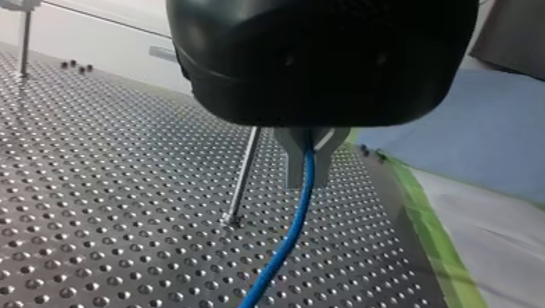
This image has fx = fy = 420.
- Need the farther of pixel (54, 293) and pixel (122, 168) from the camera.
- The more distant is pixel (122, 168).
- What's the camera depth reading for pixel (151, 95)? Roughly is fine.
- Its depth is about 695 mm.
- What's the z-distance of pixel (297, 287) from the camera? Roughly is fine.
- I'd estimate 315 mm.
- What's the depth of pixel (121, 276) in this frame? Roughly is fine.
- Looks like 273 mm.
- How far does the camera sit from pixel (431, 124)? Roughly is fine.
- Estimated at 1012 mm.
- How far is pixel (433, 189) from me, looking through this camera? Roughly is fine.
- Roughly 649 mm.
